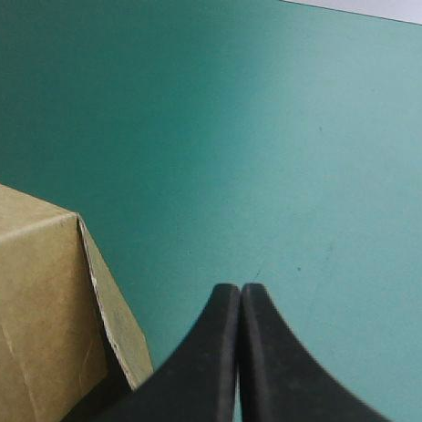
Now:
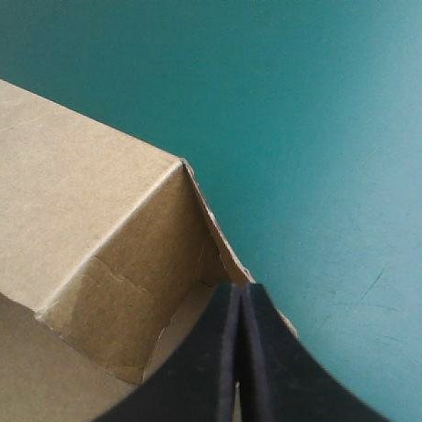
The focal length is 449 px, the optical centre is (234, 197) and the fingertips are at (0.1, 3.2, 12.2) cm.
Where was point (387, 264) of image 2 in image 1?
[264, 262]
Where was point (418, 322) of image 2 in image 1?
[293, 306]
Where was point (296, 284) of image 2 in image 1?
[187, 288]
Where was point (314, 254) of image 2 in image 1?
[202, 260]
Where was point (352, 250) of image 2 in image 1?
[234, 253]
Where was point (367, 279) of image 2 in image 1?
[249, 276]
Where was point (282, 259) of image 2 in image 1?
[172, 267]
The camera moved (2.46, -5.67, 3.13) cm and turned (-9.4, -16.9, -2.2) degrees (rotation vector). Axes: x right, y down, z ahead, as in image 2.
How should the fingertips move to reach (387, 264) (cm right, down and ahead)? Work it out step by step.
Same point in image 1: (264, 262)
Lens distortion: small
With the camera's turn undone = (264, 262) rotated by (9.4, 16.9, 2.2) degrees = (402, 193)
Disparity in y = 193 - 264 = -71 px
Pixels from centre = 193 - 197 = -4 px
Depth = (focal length * move down - pixels from centre * move ahead) / disparity = (449 * (-5.67) - (-4) * 3.13) / (-71) = (-2545.83 - (-12.52)) / (-71) = -2533.31 / (-71) = 35.7 cm
Right of the camera = (x - centre x) * depth / focal length = (387 - 234) * 35.7 / 449 = 12.2 cm
Down from the camera = (y - centre y) * depth / focal length = (264 - 197) * 35.7 / 449 = 5.3 cm
Offset = (right, down, depth) - fingertips = (12.2, 5.3, 35.7) - (0.1, 3.2, 12.2) = (12.1, 2.1, 23.5) cm
Would closing now pinch that exact spot? no
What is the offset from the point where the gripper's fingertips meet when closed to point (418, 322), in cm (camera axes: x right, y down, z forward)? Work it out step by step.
Same point in image 1: (293, 306)
Lens distortion: small
With the camera's turn undone = (293, 306) rotated by (9.4, 16.9, 2.2) degrees = (431, 241)
Disparity in y = 241 - 322 = -81 px
Pixels from centre = 241 - 197 = 44 px
Depth = (focal length * move down - pixels from centre * move ahead) / disparity = (449 * (-5.67) - 44 * 3.13) / (-81) = (-2545.83 - 137.72) / (-81) = -2683.55 / (-81) = 33.1 cm
Right of the camera ≈ 13.5 cm
Down from the camera ≈ 9.1 cm
Offset = (right, down, depth) - fingertips = (13.5, 9.1, 33.1) - (0.1, 3.2, 12.2) = (13.4, 5.9, 20.9) cm
Would closing now pinch that exact spot? no
